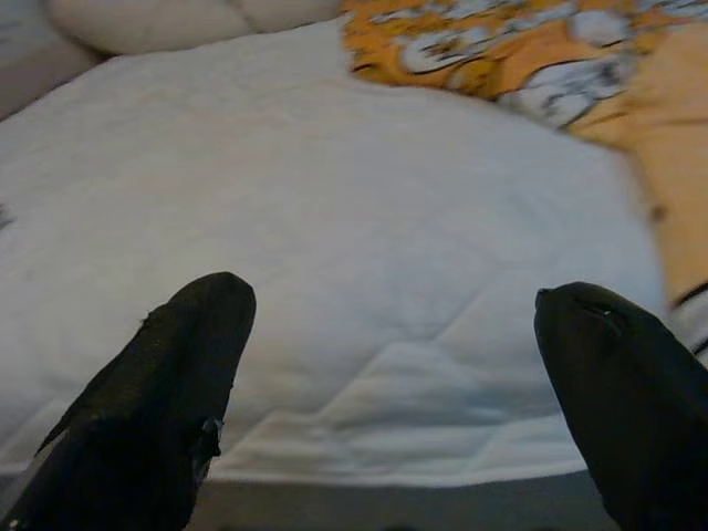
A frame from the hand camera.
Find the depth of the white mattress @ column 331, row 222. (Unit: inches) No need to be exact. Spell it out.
eighteen inches
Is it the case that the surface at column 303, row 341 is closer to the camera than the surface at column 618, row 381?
no
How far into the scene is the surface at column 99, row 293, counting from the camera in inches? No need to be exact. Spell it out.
seventeen inches
